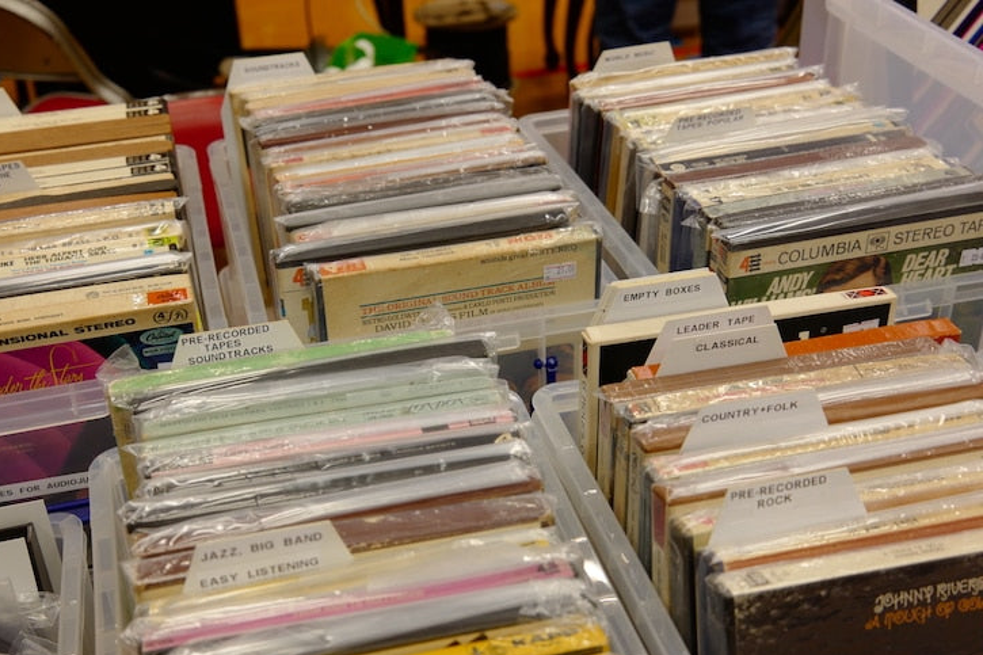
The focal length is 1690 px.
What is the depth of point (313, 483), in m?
0.812
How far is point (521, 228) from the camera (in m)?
1.039
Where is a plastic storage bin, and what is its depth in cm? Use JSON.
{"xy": [618, 553], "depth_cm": 84.9}
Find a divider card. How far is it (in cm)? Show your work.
Pixel: (787, 506)
Opposite edges: (716, 524), (856, 490)
Apparent size = √((856 − 716)² + (524 − 490)²) = 144 px
Physical size ≈ 6.6 cm
Distance = focal length × physical size ÷ apparent size = 1690 × 6.6 ÷ 144 = 77.5 cm
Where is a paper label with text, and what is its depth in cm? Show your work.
Pixel: (265, 556)
Opposite edges: (187, 572), (345, 544)
Apparent size = √((345 − 187)² + (572 − 544)²) = 160 px
Physical size ≈ 7.2 cm
Distance = focal length × physical size ÷ apparent size = 1690 × 7.2 ÷ 160 = 76.0 cm
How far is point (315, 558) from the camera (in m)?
0.771
